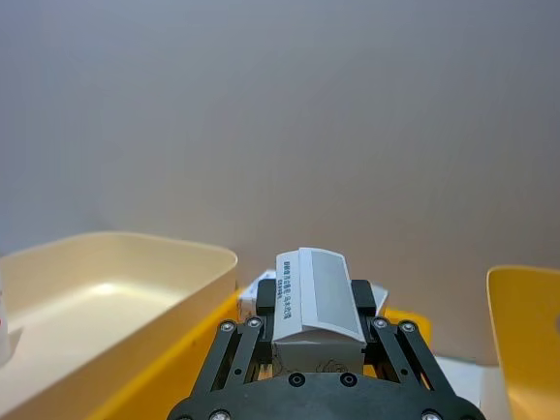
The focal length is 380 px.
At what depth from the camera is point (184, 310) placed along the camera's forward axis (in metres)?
0.336

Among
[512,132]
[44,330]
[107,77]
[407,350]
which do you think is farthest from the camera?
[107,77]

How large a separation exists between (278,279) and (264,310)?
0.015 m

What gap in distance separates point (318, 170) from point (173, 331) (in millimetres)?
212

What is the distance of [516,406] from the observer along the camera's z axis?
1.036 ft

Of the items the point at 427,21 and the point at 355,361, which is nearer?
the point at 355,361

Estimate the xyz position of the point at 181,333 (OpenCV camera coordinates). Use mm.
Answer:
(-87, 109, 336)

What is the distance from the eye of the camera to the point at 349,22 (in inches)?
14.30

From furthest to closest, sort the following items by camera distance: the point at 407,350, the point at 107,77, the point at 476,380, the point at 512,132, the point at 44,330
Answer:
the point at 107,77, the point at 44,330, the point at 476,380, the point at 512,132, the point at 407,350

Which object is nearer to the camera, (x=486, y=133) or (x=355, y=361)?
(x=355, y=361)

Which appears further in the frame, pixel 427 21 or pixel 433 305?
pixel 433 305

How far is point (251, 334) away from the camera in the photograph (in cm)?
14.3

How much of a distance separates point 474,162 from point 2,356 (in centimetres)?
48.0

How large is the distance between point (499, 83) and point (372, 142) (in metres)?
0.119

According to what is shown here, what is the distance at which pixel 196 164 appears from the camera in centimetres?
46.9

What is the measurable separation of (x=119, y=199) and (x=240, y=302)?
32.5cm

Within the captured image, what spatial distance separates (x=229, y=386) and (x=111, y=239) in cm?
46.6

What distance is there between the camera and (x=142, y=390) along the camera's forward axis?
0.236m

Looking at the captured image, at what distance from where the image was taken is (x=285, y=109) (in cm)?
40.7

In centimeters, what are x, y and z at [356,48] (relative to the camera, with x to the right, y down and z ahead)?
(7.3, -15.5, 36.5)

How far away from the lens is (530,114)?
1.040 feet

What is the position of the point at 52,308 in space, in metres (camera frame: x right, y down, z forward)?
(-0.280, 0.122, 0.472)

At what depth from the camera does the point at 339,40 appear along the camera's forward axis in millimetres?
370
